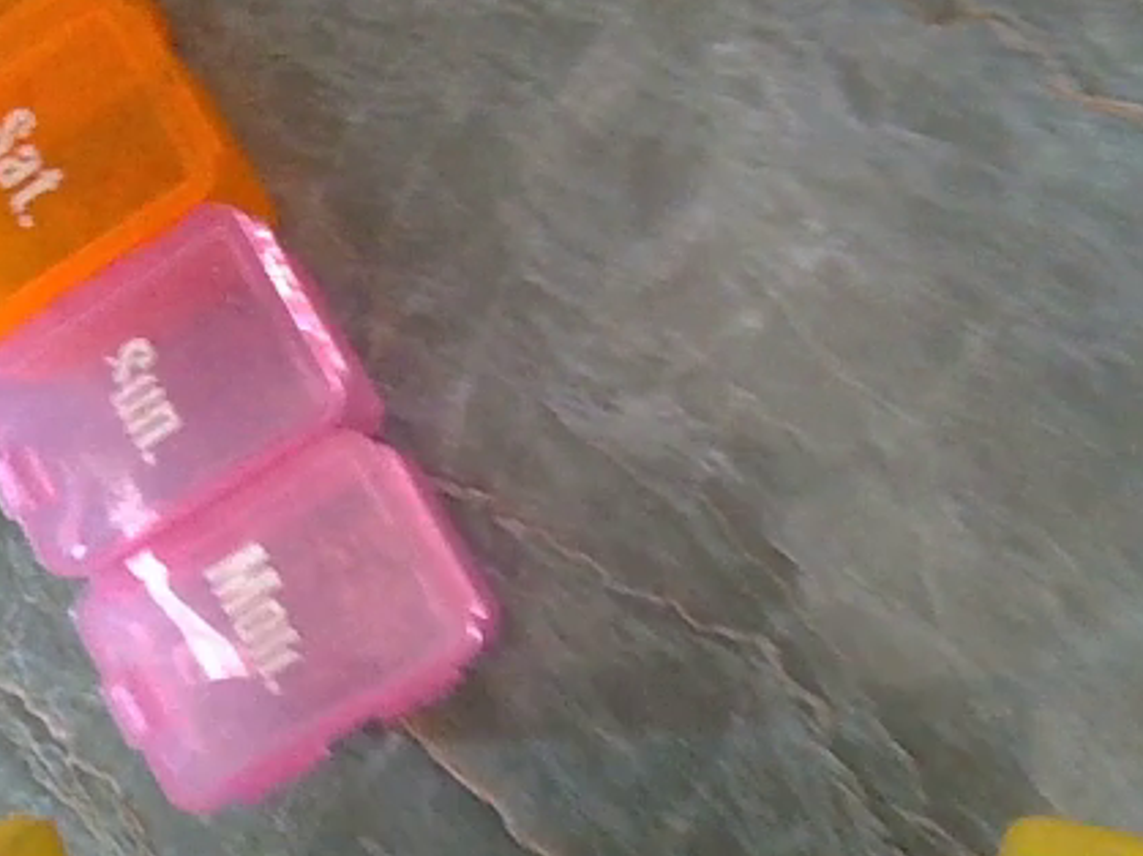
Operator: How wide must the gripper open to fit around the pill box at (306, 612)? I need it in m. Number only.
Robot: 0.028
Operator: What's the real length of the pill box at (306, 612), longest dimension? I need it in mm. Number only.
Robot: 42
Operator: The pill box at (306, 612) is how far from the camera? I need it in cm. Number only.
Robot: 11.2
